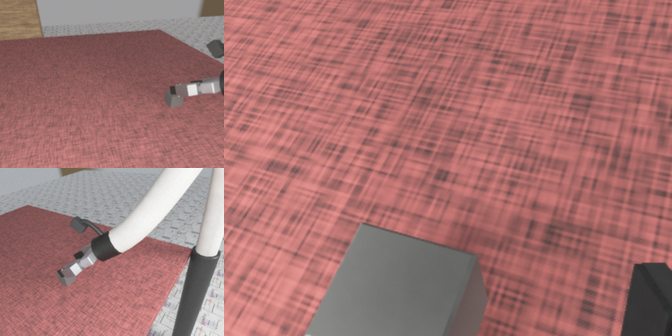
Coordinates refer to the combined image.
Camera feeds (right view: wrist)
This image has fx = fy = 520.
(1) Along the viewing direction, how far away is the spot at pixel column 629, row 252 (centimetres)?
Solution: Depth: 18.9 cm.
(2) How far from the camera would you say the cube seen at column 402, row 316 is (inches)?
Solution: The cube seen at column 402, row 316 sits about 5.7 in away.
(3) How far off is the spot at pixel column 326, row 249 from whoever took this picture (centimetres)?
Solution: The spot at pixel column 326, row 249 sits about 20.6 cm away.
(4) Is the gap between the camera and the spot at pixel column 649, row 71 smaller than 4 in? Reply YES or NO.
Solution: NO.
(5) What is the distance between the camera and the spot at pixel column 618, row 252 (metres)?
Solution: Roughly 0.189 m.
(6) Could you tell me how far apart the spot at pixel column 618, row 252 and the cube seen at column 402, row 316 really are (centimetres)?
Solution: roughly 8.6 cm
